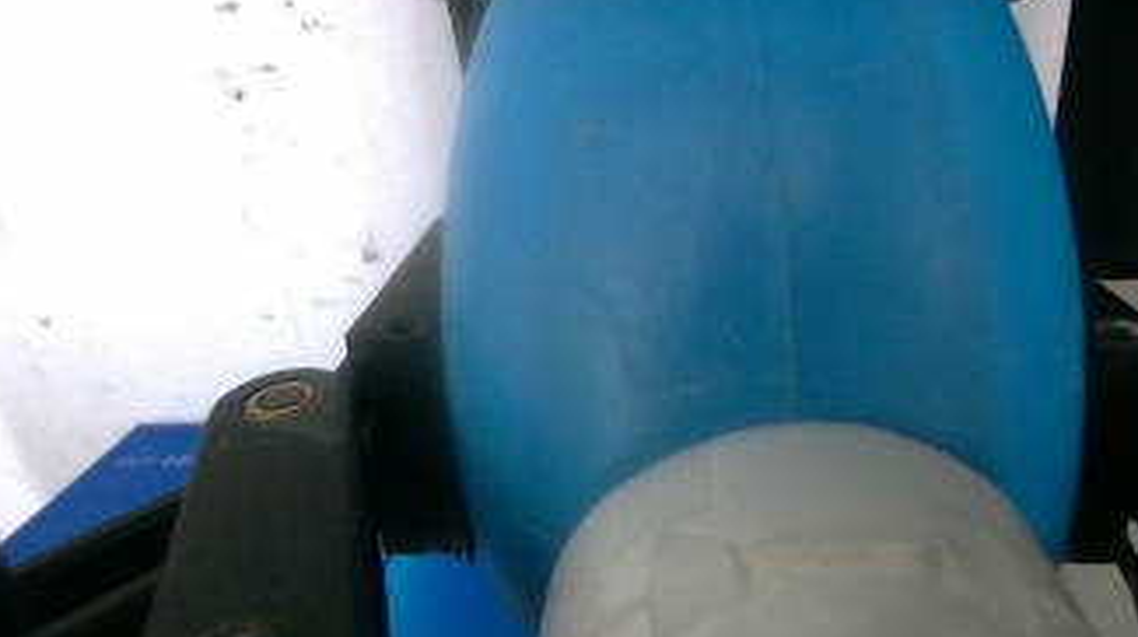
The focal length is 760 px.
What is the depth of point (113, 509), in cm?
29.6
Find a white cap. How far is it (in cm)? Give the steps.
Position in the image: (810, 537)
Edge pixels: (572, 537), (1031, 537)
Size in pixels = 1031 - 572 = 459 px
Real size ≈ 3.3 cm
Distance = focal length · real size / size in pixels = 760 · 3.3 / 459 = 5.5 cm
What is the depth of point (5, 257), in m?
0.314
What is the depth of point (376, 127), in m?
0.280
